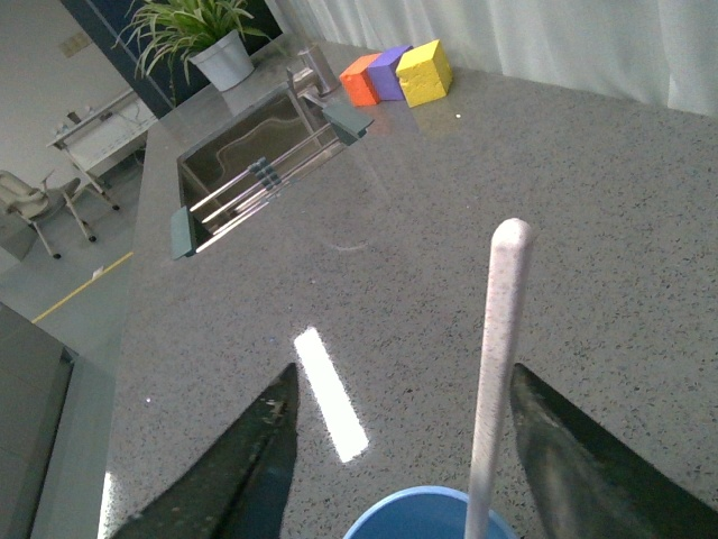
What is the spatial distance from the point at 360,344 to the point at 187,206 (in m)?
0.654

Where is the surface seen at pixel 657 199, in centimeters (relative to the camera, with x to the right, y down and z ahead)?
(23.1, -5.9, 34.3)

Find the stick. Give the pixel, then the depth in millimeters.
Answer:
(493, 371), 91 millimeters

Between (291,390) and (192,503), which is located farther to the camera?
(291,390)

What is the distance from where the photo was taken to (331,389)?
369 mm

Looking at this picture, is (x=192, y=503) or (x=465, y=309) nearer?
(x=192, y=503)

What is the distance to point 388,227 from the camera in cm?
49.0

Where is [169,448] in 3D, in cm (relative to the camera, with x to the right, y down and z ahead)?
(-17.6, 16.2, 41.3)

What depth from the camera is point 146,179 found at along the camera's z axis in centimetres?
117.3

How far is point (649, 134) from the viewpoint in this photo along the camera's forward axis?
39.5 centimetres

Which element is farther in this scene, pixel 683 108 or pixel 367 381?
pixel 683 108

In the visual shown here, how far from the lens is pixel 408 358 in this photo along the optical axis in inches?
13.91

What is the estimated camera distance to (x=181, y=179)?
104.0 centimetres

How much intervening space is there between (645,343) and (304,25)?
1395 mm

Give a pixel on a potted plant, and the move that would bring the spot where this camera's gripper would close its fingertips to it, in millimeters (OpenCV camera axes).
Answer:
(209, 39), offset (-442, -701, 1180)

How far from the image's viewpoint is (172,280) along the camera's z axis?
2.193 feet

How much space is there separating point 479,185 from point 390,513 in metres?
0.337

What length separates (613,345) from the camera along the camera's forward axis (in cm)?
28.4

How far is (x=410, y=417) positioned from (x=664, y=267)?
20.3 centimetres

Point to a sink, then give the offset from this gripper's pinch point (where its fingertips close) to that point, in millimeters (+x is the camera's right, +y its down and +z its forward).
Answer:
(264, 146), offset (-217, -304, 879)
